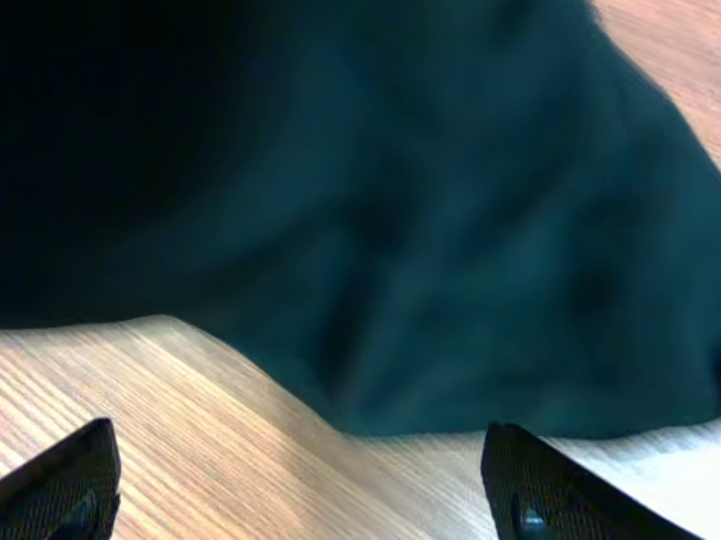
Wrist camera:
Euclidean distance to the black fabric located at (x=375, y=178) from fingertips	123 mm
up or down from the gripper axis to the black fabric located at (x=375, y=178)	up
